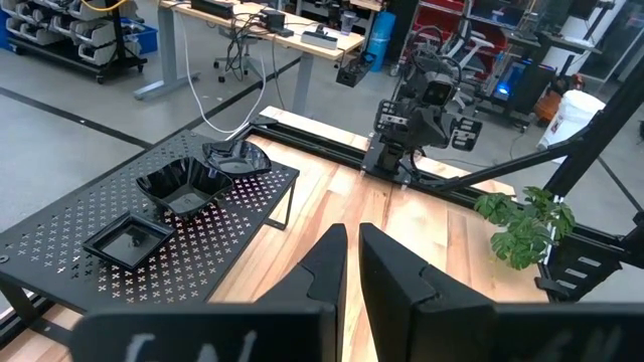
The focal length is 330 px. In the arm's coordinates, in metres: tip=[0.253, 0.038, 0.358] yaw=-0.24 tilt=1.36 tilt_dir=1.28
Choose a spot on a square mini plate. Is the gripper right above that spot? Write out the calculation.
Square mini plate: at (133, 236)
Where the gripper would land: below the image
Error right in the image ≈ -0.178 m
Error up in the image ≈ 0.184 m
Image right, in the arm's axes = (cos(yaw), sin(yaw)) = (cos(-0.24), sin(-0.24)) = (0.971, -0.238)
Image up, in the arm's axes = (-sin(yaw), cos(yaw)) = (0.238, 0.971)
Move = error right × image right + error up × image up = -0.178 × (0.971, -0.238) + 0.184 × (0.238, 0.971) = (-0.129, 0.221) m
Target = tip + move = (0.253, 0.038) + (-0.129, 0.221) = (0.124, 0.259) m
Length of the move = √((-0.129)² + 0.221²) = 0.256 m
Lined up (within 0.02 m)? 0.256 ≥ 0.02, so no
